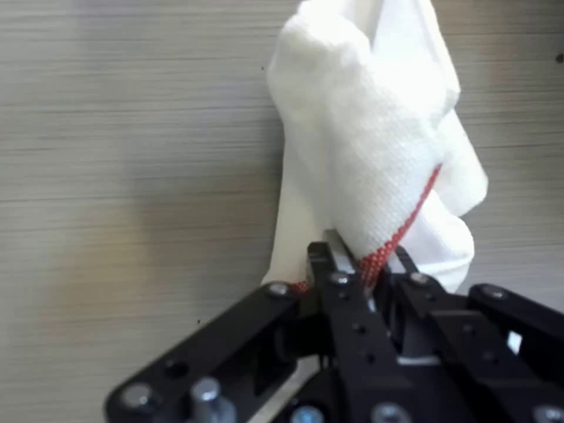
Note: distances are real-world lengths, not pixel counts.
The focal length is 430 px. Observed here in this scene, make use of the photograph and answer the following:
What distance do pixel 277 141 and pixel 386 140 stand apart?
0.298ft

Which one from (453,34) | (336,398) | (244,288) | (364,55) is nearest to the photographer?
(336,398)

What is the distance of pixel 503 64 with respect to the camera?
0.701ft

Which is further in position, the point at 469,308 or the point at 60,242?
the point at 60,242

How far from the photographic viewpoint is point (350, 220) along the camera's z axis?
0.472 feet

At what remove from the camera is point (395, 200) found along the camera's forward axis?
0.137 m

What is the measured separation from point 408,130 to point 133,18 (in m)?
0.134

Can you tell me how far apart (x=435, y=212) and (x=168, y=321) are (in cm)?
16.9

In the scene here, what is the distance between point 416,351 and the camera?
11.8 cm

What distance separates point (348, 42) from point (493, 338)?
0.092m

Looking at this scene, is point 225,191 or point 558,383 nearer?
point 558,383

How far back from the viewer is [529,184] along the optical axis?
0.239 m

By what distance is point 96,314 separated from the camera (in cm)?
24.5

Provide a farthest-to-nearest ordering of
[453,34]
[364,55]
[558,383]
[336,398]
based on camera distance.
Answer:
[453,34] > [364,55] > [558,383] > [336,398]

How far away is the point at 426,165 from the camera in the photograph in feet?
0.452

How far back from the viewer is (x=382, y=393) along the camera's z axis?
7.6 centimetres

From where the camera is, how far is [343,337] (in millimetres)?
95

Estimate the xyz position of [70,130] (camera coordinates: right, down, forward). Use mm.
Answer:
(-102, -39, 205)

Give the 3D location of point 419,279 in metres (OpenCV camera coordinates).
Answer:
(0.041, 0.021, 0.130)

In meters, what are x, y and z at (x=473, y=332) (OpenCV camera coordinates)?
(0.044, 0.028, 0.099)

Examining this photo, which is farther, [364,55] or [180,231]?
[180,231]

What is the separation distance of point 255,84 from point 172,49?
41 mm

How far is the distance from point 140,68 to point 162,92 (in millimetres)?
14
